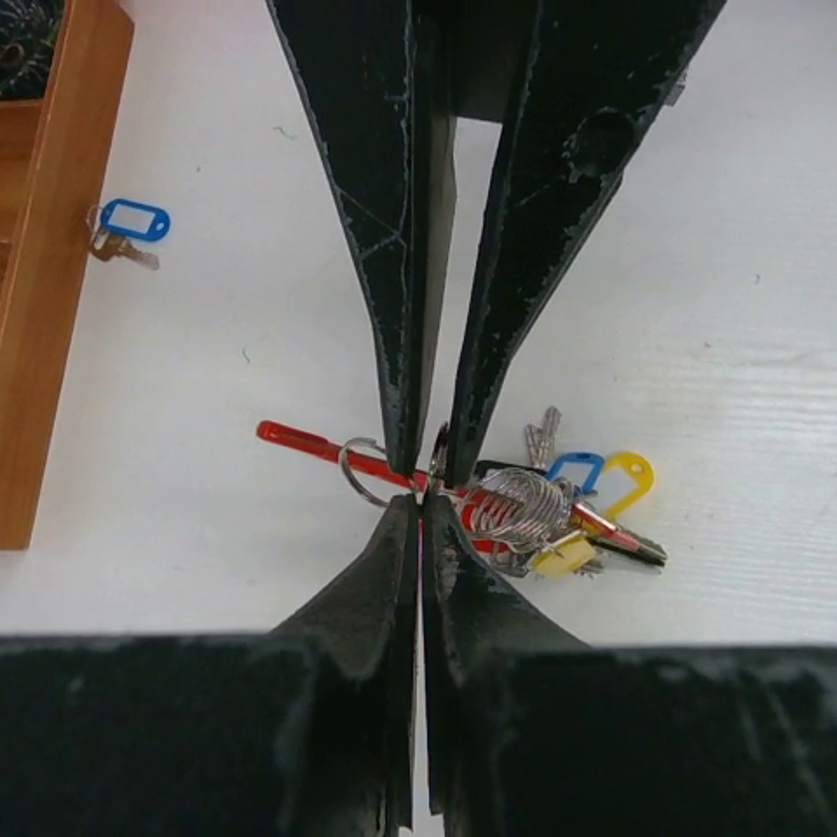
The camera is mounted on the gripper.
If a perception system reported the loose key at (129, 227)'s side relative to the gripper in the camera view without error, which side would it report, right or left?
left
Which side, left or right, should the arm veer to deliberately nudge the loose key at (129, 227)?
left
